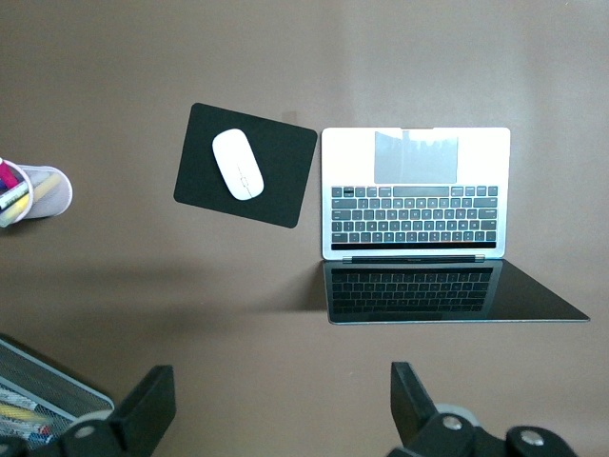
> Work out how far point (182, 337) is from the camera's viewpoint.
That's 62.6 centimeters.
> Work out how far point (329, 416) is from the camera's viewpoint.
That's 64.1 centimeters.
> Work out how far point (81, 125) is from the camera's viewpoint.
That's 59.0 centimeters.
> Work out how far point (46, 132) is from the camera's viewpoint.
That's 59.0 centimeters.
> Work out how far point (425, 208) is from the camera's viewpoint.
That's 59.9 centimeters.
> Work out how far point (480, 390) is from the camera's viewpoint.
That's 63.6 centimeters.
